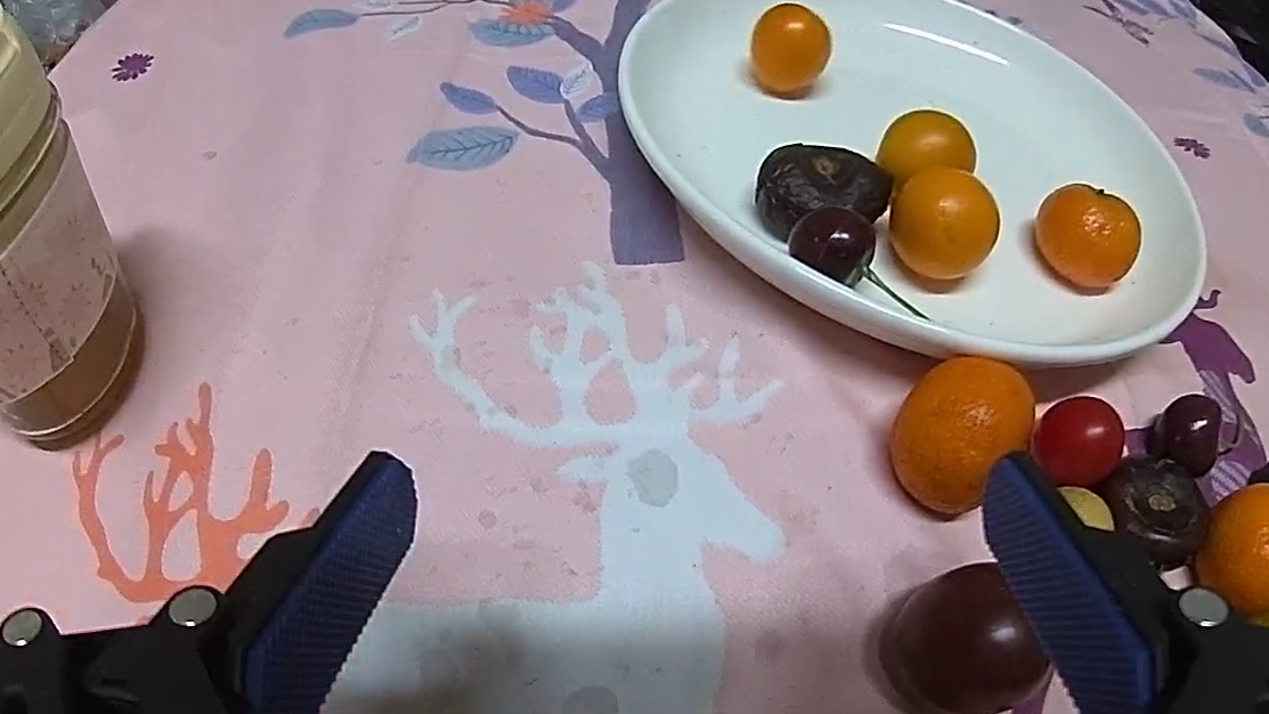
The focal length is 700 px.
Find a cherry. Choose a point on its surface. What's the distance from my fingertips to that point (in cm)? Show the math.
Where the fingertips would meet: at (695, 449), depth ≈ 13.1 cm
Cherry: at (830, 246), depth ≈ 20.3 cm
Forward = object depth - fingertip depth = 20.3 - 13.1 = 7.2 cm
Right of the fingertips ≈ 3.9 cm
Down from the fingertips ≈ -4.0 cm
Distance = sqrt(forward^2 + right^2 + down^2) = sqrt(7.2^2 + 3.9^2 + (-4.0)^2) = 9.1 cm
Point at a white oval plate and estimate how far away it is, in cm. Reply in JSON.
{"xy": [948, 30], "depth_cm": 35.1}
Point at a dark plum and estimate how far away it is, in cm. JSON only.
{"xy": [959, 646], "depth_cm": 13.0}
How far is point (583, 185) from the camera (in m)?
0.25
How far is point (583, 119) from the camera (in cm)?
28.0
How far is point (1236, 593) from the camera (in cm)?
14.8
